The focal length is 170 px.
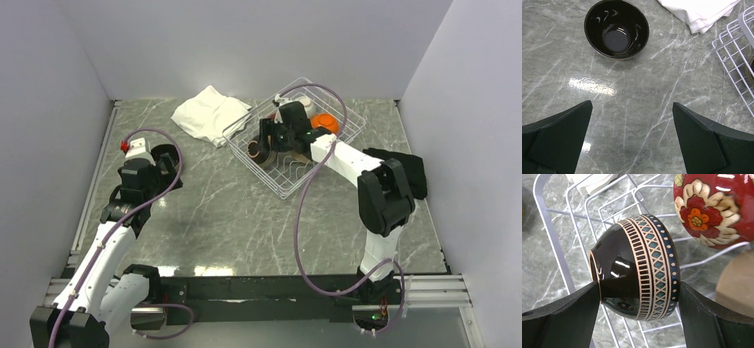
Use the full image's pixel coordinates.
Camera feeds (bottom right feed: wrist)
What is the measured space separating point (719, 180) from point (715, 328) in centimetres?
10.6

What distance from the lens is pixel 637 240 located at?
0.135m

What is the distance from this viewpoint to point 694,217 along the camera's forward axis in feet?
0.481

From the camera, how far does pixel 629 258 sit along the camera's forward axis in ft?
0.429

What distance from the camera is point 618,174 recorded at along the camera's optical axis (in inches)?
10.56

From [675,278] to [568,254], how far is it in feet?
0.806

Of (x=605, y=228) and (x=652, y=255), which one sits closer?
(x=652, y=255)

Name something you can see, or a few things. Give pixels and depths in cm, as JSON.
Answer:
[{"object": "patterned bowl", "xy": [633, 269], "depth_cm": 12.9}]

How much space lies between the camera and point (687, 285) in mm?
129

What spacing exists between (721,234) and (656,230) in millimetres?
57

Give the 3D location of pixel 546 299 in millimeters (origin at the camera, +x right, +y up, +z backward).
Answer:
(-189, -79, -343)

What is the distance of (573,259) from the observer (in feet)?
1.026

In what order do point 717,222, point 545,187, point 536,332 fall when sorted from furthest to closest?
1. point 545,187
2. point 717,222
3. point 536,332

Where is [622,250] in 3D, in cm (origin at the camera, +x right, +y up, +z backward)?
(-1.2, 0.8, -13.4)

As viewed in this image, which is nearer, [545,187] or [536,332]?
[536,332]

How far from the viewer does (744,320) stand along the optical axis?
0.203ft

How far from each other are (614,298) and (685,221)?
0.098 meters

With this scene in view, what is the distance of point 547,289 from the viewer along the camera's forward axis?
0.340 metres
